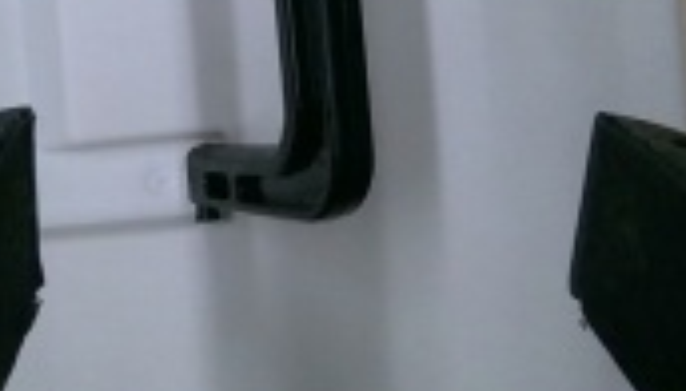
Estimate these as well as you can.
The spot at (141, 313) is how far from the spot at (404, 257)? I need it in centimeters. 4.7 cm
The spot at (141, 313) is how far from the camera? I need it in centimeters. 15.1 cm
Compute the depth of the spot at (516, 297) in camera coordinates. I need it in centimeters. 15.9 cm
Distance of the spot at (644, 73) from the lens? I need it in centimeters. 15.5 cm
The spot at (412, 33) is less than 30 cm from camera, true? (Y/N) Y
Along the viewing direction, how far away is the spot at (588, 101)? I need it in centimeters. 15.5 cm
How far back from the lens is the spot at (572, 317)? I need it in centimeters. 16.1 cm
